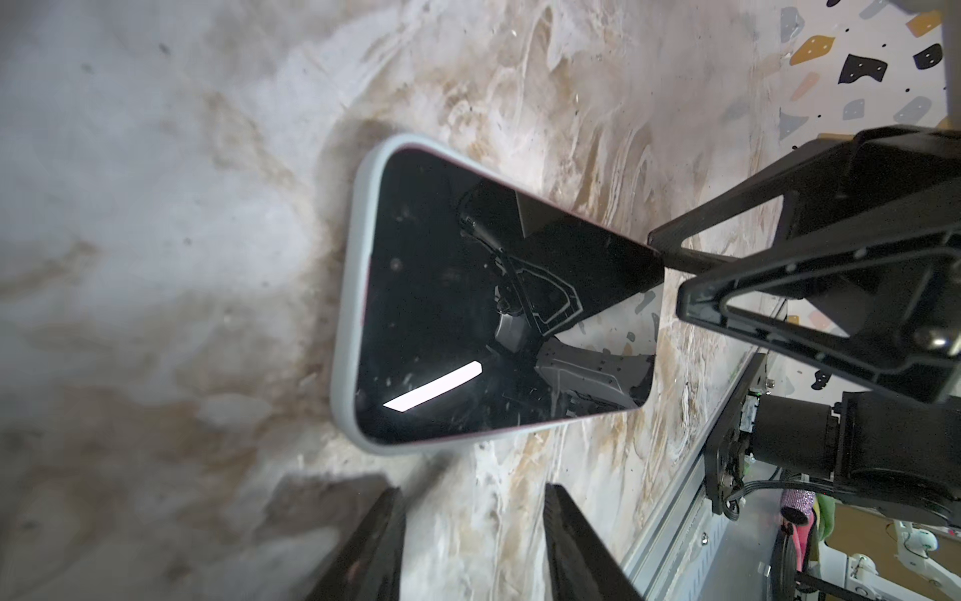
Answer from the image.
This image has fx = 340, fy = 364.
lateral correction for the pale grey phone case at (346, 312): left
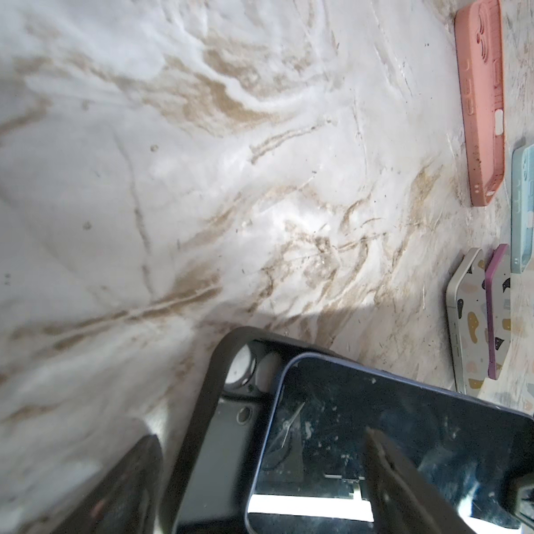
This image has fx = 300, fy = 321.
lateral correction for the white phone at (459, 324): right
